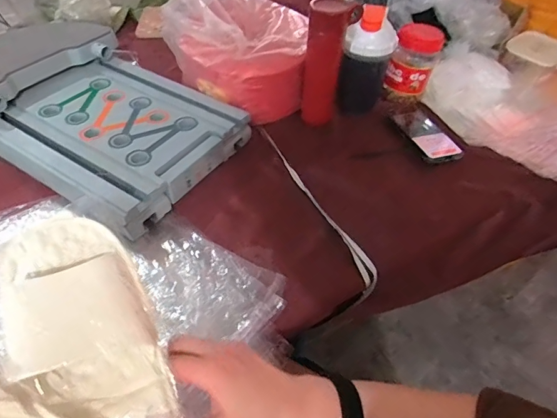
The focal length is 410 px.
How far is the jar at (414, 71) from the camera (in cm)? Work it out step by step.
Edges: (425, 24), (399, 109)
Physical size ~ 18.2 cm
Apparent size = sqrt((425 - 399)**2 + (109 - 24)**2) = 89 px
Distance from the camera = focal length * physical size / apparent size = 410 * 18.2 / 89 = 83.8 cm
